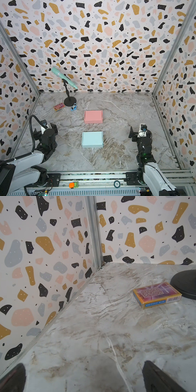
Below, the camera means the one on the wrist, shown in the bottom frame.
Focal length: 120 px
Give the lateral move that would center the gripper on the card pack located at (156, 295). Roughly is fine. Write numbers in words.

eighteen centimetres right

